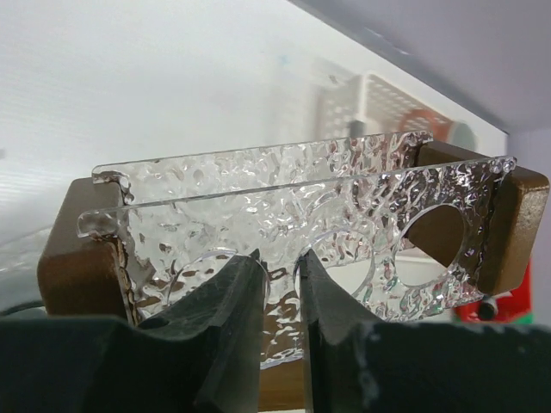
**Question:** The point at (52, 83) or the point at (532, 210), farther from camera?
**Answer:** point at (52, 83)

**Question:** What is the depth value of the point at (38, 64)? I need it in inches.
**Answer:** 11.7

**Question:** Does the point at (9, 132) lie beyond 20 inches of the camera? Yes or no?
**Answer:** no

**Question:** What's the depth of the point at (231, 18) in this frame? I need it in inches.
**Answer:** 15.9

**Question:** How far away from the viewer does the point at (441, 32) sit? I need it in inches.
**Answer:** 20.5

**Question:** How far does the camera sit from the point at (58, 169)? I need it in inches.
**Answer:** 11.9

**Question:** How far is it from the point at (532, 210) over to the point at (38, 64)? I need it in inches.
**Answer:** 13.6

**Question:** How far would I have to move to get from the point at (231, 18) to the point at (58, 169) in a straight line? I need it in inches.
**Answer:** 9.3

